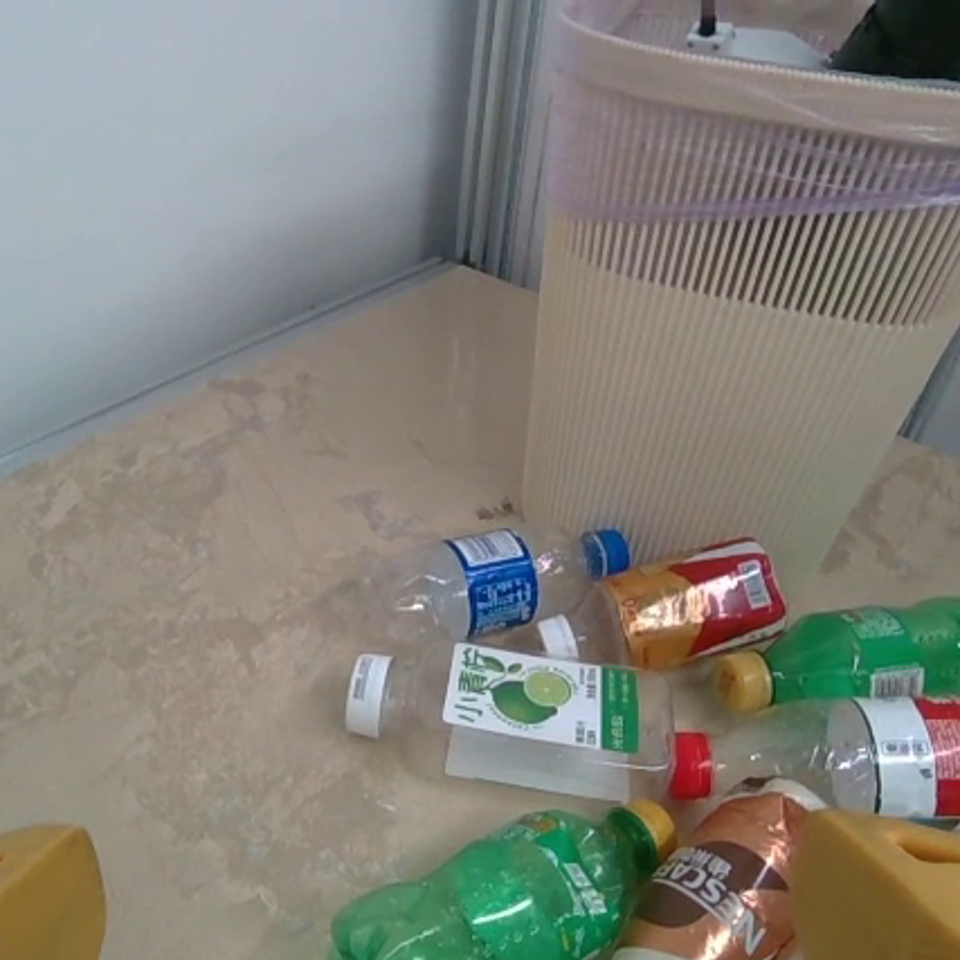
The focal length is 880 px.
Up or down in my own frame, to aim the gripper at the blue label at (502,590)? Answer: down
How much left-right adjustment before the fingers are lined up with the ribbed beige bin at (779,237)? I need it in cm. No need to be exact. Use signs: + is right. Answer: 15
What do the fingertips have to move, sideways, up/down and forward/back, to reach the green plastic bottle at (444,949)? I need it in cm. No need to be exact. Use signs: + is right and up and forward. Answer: [0, -20, 15]
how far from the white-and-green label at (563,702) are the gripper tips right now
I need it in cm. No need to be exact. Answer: 34
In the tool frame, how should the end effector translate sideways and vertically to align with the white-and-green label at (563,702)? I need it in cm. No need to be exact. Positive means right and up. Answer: [6, -19]
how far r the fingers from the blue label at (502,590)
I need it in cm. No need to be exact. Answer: 38
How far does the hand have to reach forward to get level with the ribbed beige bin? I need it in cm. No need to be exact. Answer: 34
